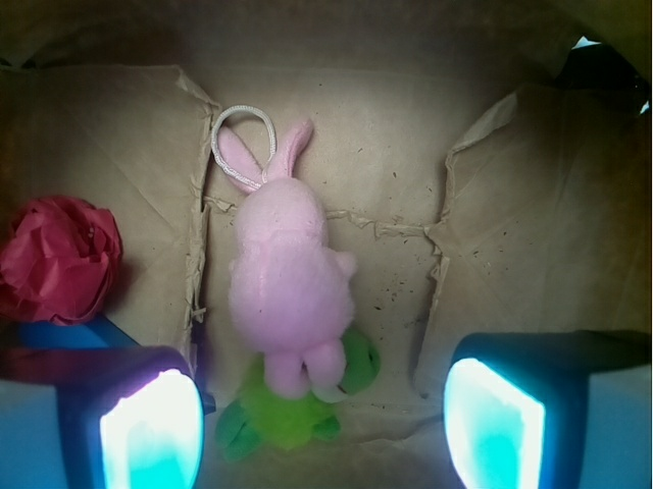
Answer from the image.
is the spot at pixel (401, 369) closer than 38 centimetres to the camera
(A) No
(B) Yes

(B)

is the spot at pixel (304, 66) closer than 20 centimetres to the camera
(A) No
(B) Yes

(B)

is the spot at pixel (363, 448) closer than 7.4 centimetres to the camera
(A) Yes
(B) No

(B)

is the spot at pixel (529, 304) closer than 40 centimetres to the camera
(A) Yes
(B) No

(A)

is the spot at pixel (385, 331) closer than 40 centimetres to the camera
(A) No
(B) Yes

(B)

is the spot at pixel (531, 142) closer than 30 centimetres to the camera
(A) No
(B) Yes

(B)

